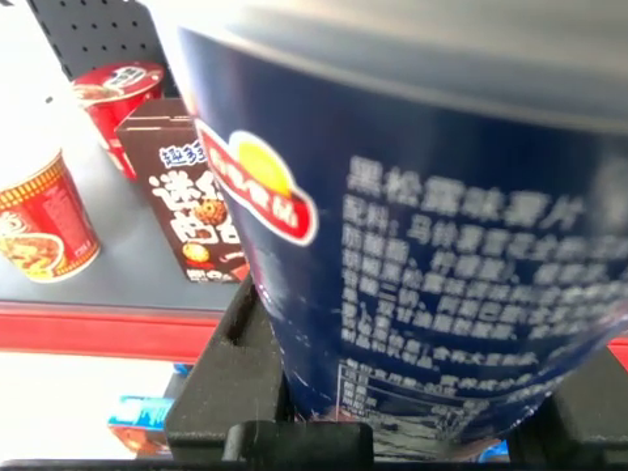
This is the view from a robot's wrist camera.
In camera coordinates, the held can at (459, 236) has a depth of 1.6 in.
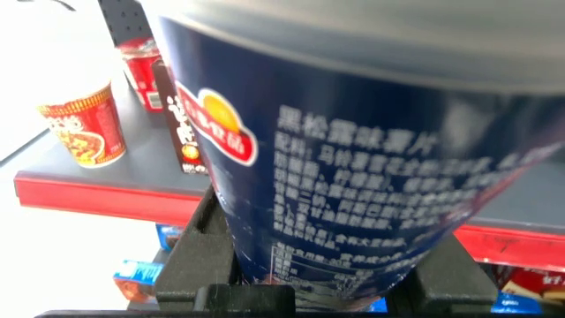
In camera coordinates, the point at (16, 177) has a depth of 15.0 in.
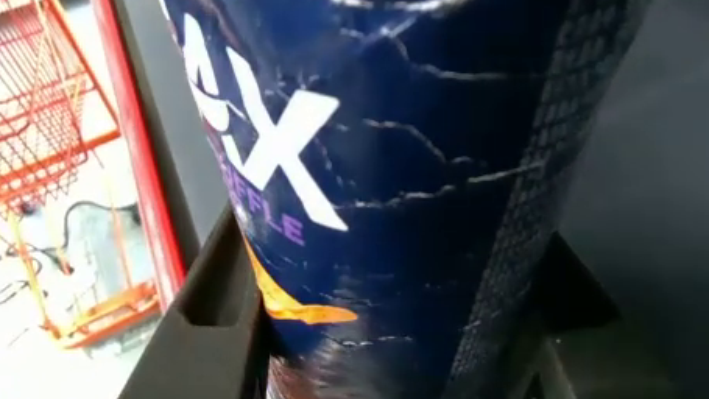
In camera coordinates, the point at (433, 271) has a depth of 2.6 in.
